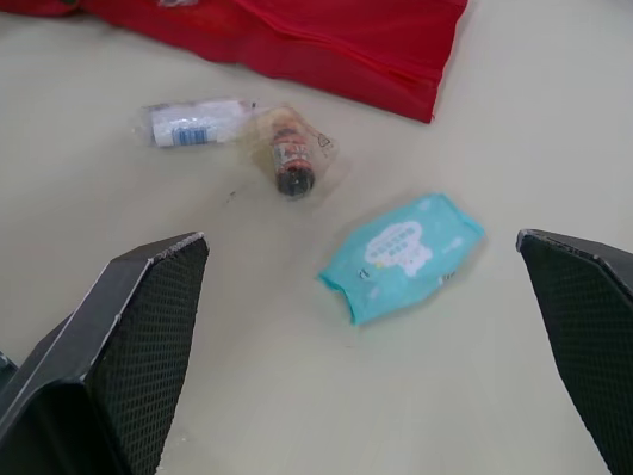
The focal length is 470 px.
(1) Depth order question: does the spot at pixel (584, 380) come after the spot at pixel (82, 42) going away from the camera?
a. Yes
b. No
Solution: b
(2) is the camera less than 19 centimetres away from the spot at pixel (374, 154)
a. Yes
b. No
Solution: b
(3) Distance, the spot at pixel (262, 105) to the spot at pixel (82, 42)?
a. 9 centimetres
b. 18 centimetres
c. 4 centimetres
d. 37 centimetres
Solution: b
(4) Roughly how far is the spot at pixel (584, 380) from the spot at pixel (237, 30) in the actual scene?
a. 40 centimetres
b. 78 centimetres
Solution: a
